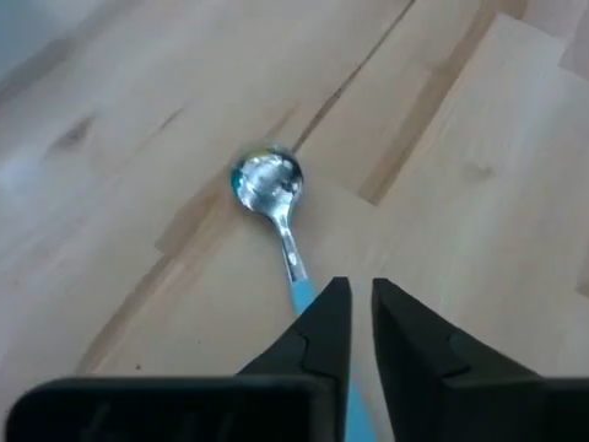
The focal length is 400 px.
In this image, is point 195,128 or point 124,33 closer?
point 195,128

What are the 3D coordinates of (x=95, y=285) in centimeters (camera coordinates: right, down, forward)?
(-7.2, 2.4, 15.0)

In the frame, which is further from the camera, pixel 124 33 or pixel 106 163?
pixel 124 33

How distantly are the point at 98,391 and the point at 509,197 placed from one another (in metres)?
0.178

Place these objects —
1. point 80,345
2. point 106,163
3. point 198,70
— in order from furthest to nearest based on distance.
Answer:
1. point 198,70
2. point 106,163
3. point 80,345

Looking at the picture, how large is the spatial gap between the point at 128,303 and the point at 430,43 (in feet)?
0.632

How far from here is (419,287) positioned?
15.2 centimetres

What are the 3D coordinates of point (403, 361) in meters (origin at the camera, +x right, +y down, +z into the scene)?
(0.021, 0.027, 0.073)

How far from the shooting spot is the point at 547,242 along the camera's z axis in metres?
0.162

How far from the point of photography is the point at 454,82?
198 millimetres

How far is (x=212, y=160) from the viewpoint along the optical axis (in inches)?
6.85

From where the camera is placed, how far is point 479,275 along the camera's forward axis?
0.509 ft

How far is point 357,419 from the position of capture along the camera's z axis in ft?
0.434

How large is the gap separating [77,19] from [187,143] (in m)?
0.095

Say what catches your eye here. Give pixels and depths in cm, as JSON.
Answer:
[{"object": "spoon", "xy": [275, 201], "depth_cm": 16.0}]

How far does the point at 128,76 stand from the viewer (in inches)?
7.54

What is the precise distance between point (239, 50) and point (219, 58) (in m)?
0.011

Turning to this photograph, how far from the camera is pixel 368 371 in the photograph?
139 millimetres
